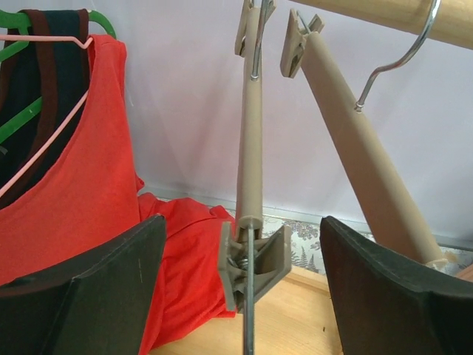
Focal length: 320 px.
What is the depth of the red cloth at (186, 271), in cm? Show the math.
Real size ~ 24.3 cm
Edges: (186, 198), (186, 334)
Size in pixels = 334 - 198 = 136 px
Depth = focal length * real size / size in pixels = 320 * 24.3 / 136 = 57.2 cm
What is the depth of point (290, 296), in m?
0.608
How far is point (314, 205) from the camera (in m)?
0.715
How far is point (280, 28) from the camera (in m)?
0.412
